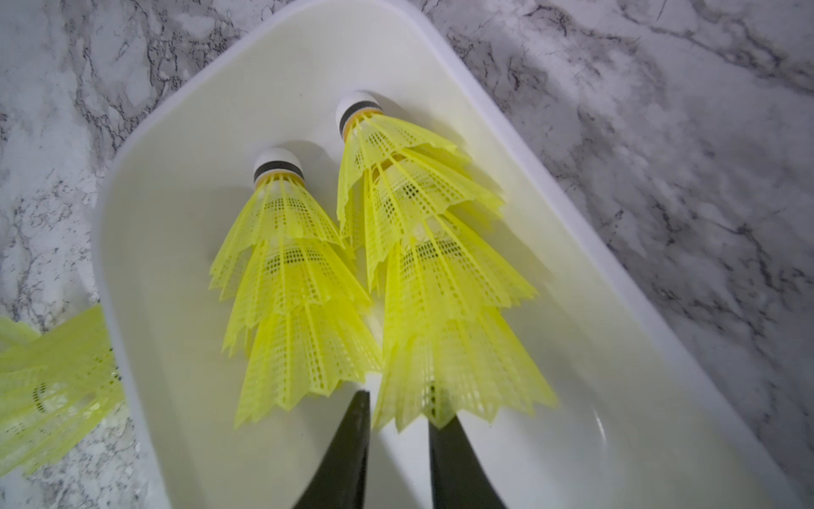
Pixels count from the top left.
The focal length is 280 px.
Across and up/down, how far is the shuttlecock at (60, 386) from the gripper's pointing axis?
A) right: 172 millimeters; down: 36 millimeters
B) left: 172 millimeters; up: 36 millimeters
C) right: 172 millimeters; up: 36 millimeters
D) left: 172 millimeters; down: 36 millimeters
D
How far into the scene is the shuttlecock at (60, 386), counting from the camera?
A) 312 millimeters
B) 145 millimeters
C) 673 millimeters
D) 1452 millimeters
B
